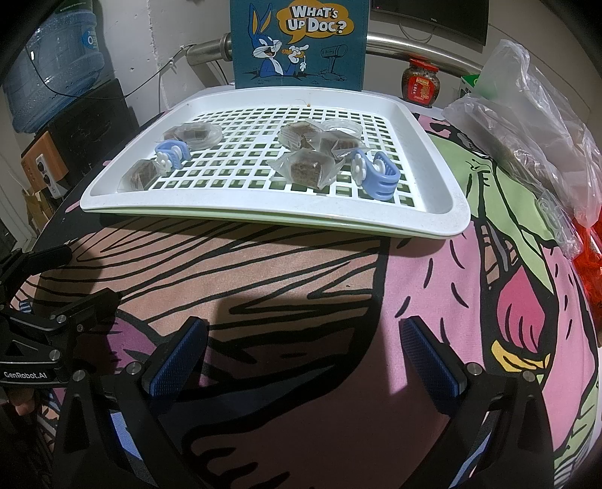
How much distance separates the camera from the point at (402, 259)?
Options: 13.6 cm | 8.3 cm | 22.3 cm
13.6 cm
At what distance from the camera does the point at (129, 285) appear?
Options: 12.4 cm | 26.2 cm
12.4 cm
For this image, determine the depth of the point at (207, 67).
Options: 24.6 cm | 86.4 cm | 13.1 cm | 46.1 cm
46.1 cm
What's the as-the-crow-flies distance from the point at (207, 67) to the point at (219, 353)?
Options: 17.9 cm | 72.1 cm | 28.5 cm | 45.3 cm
72.1 cm
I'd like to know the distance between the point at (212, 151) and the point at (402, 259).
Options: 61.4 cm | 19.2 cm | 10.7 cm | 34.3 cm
19.2 cm
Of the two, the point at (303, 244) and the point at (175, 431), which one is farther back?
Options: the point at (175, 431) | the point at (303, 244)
the point at (303, 244)
